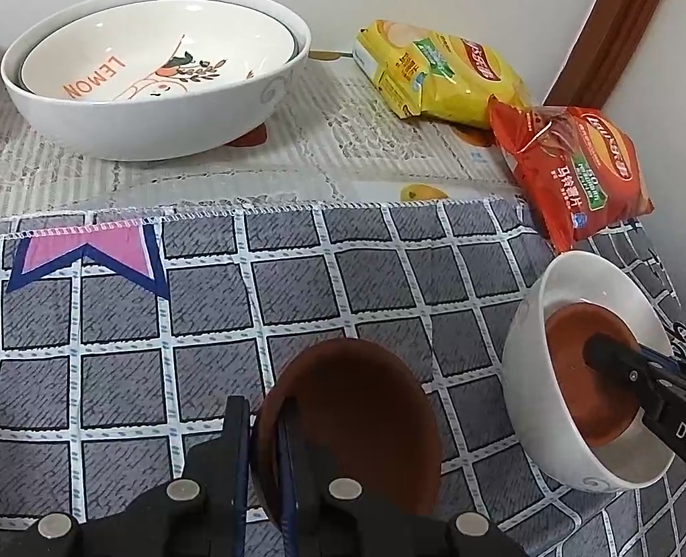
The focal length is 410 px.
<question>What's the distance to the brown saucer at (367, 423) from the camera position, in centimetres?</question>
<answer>13.9 cm.</answer>
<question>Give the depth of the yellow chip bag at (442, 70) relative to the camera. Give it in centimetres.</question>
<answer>29.3 cm.</answer>
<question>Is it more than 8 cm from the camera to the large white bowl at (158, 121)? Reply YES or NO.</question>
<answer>YES.</answer>
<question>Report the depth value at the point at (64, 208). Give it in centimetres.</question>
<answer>18.9 cm.</answer>
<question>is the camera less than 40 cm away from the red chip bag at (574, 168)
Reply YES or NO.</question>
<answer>YES.</answer>
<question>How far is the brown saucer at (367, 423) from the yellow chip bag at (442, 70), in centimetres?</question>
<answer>27.3 cm.</answer>
